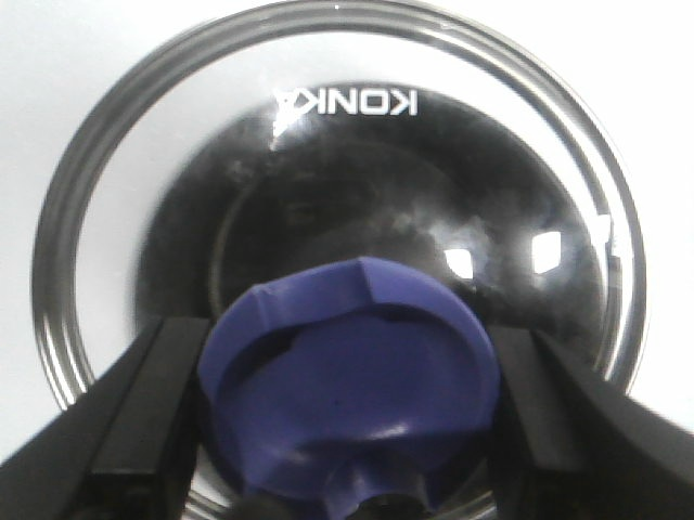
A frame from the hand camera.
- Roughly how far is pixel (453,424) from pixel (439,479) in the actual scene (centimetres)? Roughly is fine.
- 1 centimetre
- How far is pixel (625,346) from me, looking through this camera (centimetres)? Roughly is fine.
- 20 centimetres
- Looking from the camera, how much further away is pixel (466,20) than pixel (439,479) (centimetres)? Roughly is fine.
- 12 centimetres
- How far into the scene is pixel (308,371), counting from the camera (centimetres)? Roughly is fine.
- 9 centimetres
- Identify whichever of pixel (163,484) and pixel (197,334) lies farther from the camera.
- Pixel (197,334)
